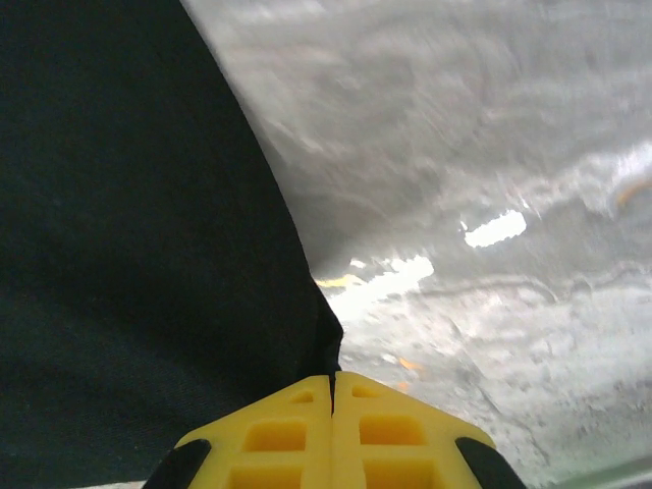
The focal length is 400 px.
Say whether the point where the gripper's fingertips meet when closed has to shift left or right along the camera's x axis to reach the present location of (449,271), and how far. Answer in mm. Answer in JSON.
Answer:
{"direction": "right", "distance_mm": 41}

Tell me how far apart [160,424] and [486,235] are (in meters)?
0.136

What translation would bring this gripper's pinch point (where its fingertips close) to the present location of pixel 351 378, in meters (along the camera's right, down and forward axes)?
(0.004, -0.006, -0.006)

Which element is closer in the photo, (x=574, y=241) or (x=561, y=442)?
(x=574, y=241)

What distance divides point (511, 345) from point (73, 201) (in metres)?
0.160

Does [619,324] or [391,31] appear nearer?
[391,31]

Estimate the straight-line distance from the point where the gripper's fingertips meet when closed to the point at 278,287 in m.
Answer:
0.049

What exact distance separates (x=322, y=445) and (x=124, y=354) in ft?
0.355

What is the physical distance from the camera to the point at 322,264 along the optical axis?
140mm

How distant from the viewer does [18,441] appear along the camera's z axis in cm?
14.9

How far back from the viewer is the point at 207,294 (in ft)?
0.446

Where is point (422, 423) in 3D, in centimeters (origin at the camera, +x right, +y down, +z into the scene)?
(1.6, 3.1, 6.8)

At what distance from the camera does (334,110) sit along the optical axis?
0.401 feet

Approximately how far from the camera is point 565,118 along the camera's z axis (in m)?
0.117

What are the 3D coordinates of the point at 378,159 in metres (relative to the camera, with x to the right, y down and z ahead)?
(0.016, -0.027, 0.126)

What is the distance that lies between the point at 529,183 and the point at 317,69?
75 mm

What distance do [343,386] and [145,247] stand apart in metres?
0.086

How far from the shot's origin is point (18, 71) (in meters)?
0.118

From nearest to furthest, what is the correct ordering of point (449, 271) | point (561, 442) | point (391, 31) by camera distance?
point (391, 31) → point (449, 271) → point (561, 442)

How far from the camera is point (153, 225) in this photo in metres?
0.131

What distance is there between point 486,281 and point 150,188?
4.57 inches

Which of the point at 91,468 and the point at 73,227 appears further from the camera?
the point at 91,468

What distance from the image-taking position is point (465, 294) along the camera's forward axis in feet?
0.456

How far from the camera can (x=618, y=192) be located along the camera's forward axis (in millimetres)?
123

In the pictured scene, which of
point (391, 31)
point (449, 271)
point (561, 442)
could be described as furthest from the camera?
point (561, 442)

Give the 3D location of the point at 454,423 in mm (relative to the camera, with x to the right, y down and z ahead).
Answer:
(22, 30, 67)

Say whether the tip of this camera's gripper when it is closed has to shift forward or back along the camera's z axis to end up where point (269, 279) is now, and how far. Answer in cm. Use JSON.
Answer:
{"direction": "forward", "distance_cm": 4.0}
